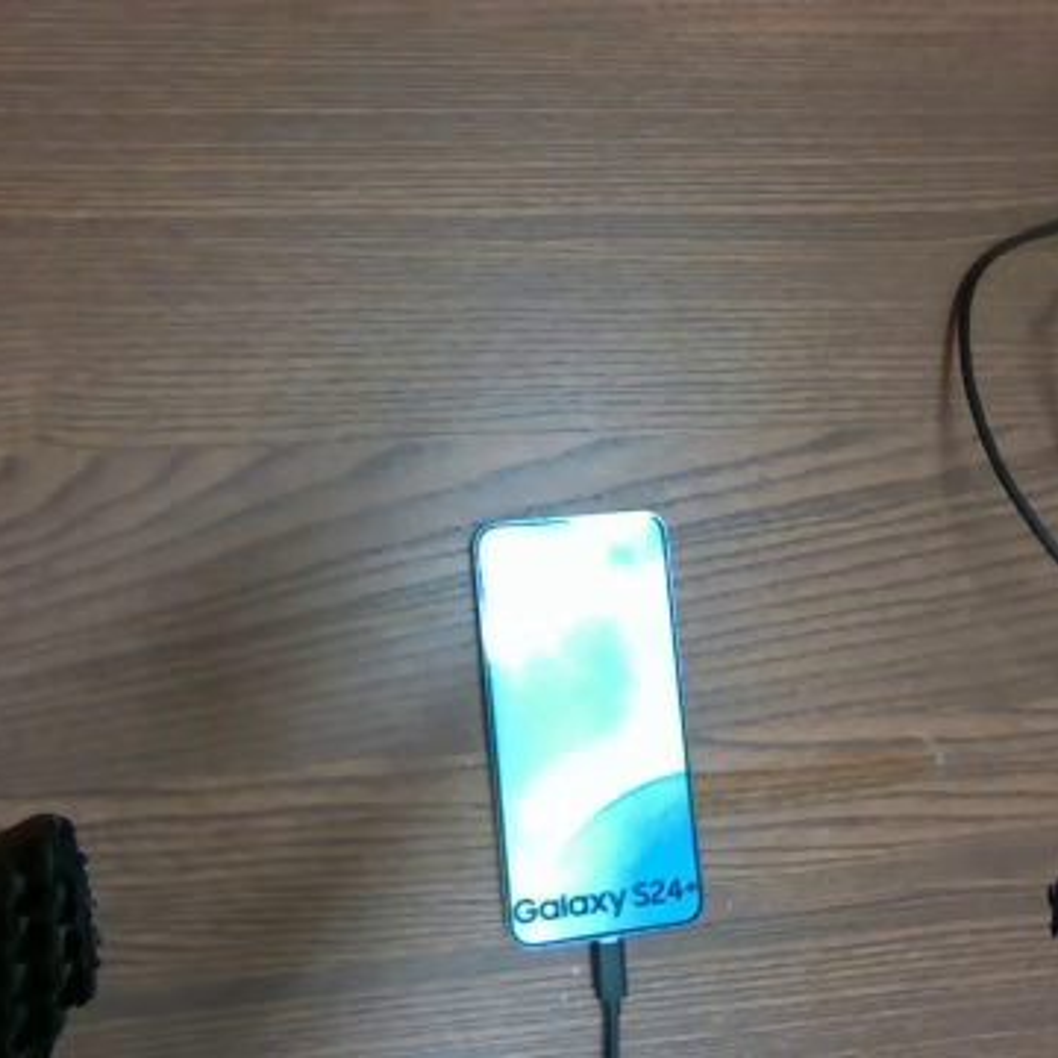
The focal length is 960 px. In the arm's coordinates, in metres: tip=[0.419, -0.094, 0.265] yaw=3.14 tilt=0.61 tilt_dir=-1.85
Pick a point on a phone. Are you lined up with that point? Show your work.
Phone: at (583, 674)
Spot straight below the gripper: (410, 707)
Gap right in the image ≈ 0.064 m
Gap up in the image ≈ 0.013 m
Image right, in the arm's axes = (cos(yaw), sin(yaw)) = (cos(3.14), sin(3.14)) = (-1.000, 0.002)
Image up, in the arm's axes = (-sin(yaw), cos(yaw)) = (-0.002, -1.000)
Move = gap right × image right + gap up × image up = 0.064 × (-1.000, 0.002) + 0.013 × (-0.002, -1.000) = (-0.064, -0.013) m
New position = tip + move = (0.419, -0.094) + (-0.064, -0.013) = (0.355, -0.107) m
Length of the move = √((-0.064)² + (-0.013)²) = 0.065 m
Lined up (within 0.02 m)? 0.065 ≥ 0.02, so no
